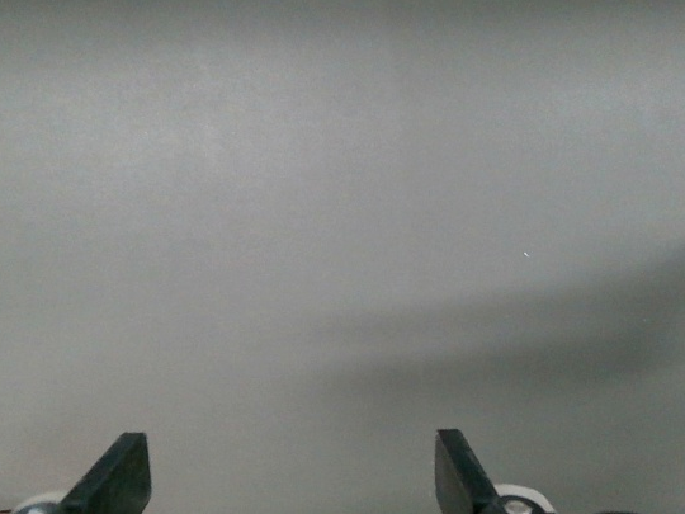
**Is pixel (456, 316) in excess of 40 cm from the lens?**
yes

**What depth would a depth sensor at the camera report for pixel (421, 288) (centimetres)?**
about 58.6 cm

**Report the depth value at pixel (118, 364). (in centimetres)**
about 56.9 cm

